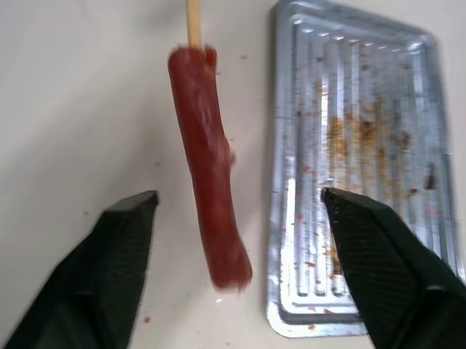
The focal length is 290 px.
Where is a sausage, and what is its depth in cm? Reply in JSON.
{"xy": [190, 102], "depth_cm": 9.7}
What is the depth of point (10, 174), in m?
0.157
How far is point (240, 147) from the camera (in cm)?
18.7
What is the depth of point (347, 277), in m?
0.085
